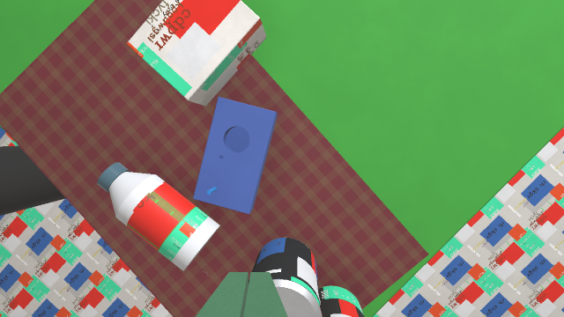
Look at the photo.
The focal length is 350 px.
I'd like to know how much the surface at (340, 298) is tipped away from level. 90 deg
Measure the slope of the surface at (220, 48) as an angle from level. 0 deg
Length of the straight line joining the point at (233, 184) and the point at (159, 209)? 75mm
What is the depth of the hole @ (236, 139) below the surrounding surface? 12mm
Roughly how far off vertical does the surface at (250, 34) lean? 1 deg
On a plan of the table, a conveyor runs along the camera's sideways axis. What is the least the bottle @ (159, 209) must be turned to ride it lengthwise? 38 deg
